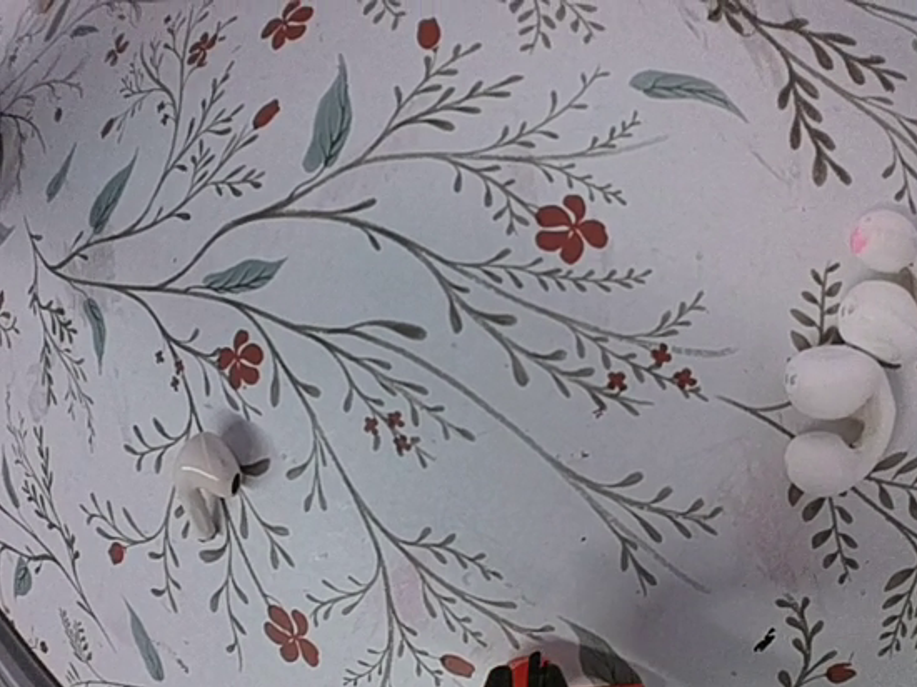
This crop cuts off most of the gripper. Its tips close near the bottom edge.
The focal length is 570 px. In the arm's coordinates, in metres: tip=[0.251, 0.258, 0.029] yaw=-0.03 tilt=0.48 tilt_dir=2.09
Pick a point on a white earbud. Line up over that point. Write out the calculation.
White earbud: at (205, 466)
Spot straight below the gripper: (551, 634)
Error right in the image ≈ -0.082 m
Error up in the image ≈ 0.036 m
Image right, in the arm's axes = (cos(yaw), sin(yaw)) = (cos(-0.03), sin(-0.03)) = (1.000, -0.030)
Image up, in the arm's axes = (-sin(yaw), cos(yaw)) = (0.030, 1.000)
Move = error right * image right + error up * image up = -0.082 * (1.000, -0.030) + 0.036 * (0.030, 1.000) = (-0.081, 0.038) m
New position = tip + move = (0.251, 0.258) + (-0.081, 0.038) = (0.170, 0.296) m
Distance to move = sqrt((-0.081)^2 + 0.038^2) = 0.089 m
Already lined up (within 0.02 m)? 0.089 >= 0.02, so no
